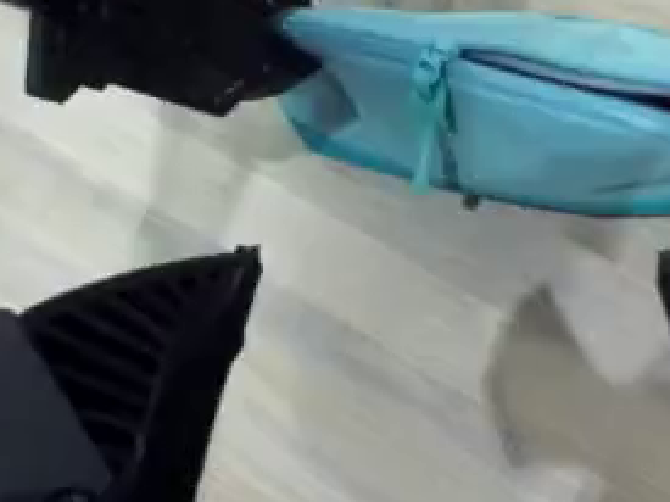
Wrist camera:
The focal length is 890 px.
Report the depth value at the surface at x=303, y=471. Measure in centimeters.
Estimated at 47.4 centimeters.
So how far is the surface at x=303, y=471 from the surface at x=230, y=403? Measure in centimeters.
Around 5.5 centimeters, point to point.
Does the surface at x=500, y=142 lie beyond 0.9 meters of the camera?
nope
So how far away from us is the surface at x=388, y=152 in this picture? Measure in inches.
Somewhere near 17.0 inches.
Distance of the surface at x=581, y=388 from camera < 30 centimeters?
nope
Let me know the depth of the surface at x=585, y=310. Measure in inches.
16.5 inches, roughly.
